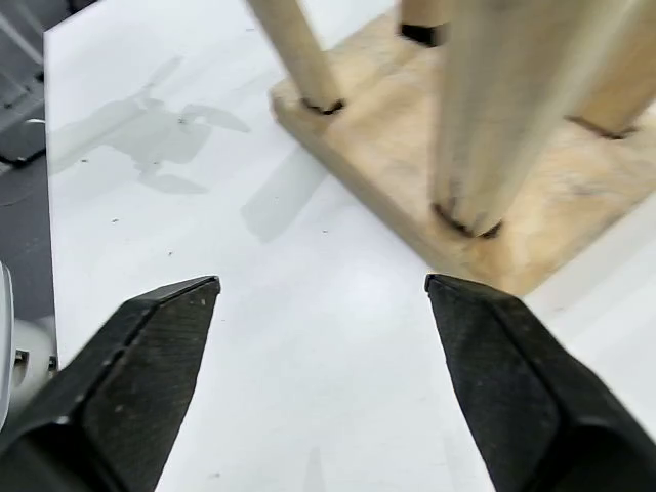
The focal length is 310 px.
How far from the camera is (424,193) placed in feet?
0.588

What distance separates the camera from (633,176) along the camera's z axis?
157 mm

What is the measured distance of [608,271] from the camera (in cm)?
16.2

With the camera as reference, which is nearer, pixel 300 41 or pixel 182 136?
pixel 300 41

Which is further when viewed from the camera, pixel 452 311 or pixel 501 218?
pixel 501 218

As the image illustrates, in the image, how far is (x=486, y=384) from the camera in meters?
0.067

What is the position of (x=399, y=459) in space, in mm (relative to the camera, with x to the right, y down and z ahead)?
(34, 91, 146)

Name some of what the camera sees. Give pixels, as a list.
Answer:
- board [462, 154]

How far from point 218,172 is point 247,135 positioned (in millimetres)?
44

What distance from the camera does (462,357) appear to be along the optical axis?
0.254ft

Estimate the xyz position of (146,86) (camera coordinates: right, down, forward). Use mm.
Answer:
(-201, -199, 348)

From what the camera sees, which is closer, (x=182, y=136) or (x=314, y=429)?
(x=314, y=429)

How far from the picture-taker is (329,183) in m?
0.228

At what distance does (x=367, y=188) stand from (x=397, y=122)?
51 millimetres

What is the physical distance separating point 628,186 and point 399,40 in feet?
0.613

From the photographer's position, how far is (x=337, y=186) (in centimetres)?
22.5

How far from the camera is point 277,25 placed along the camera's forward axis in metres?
0.169

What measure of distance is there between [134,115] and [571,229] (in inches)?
15.42
